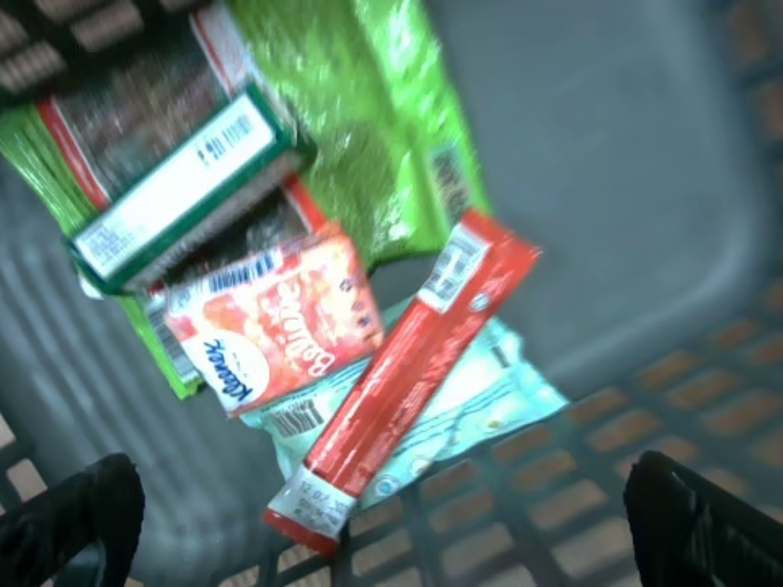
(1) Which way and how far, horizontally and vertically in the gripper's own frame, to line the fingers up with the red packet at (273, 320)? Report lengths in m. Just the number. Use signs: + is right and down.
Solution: [-0.042, 0.022]
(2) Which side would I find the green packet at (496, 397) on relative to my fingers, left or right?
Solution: right
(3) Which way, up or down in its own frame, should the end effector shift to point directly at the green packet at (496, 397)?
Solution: down
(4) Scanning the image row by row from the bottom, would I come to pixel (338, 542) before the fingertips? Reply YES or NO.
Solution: YES
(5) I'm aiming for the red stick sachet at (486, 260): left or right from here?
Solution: right
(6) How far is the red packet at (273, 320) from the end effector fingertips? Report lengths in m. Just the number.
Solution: 0.111
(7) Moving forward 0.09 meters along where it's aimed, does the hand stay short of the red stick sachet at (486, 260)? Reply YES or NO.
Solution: YES
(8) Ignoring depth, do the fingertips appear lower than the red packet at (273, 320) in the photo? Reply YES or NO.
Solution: YES
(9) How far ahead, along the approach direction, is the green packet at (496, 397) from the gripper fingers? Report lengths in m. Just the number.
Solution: 0.111
